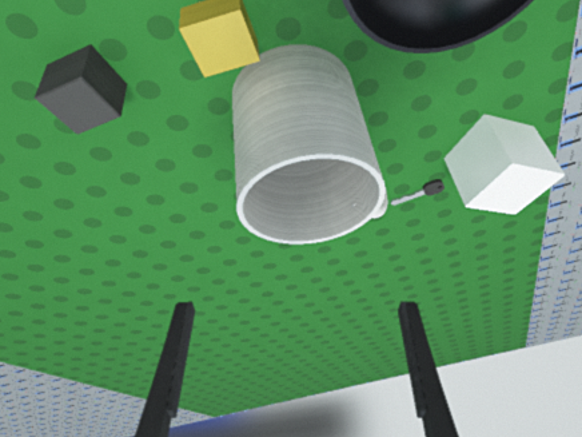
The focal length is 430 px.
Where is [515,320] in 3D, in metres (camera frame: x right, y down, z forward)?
(0.404, 0.180, 0.781)

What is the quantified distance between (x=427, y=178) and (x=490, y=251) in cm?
20.5

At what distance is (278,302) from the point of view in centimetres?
59.5

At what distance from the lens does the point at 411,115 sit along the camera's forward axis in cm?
33.0

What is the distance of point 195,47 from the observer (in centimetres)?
23.8

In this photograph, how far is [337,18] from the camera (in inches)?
10.02

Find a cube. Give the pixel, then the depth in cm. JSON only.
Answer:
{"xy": [82, 90], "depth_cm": 24.0}

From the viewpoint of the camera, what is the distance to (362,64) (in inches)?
11.23

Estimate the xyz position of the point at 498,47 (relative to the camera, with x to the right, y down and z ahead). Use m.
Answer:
(0.142, -0.117, 0.285)

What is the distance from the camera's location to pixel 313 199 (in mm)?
300

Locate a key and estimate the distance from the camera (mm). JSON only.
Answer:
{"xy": [427, 190], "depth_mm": 410}

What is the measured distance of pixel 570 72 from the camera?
136.2cm

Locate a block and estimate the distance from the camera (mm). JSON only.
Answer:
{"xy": [219, 34], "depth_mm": 233}

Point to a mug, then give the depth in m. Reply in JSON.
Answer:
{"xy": [295, 126], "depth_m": 0.226}

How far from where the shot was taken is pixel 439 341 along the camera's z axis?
0.83 m
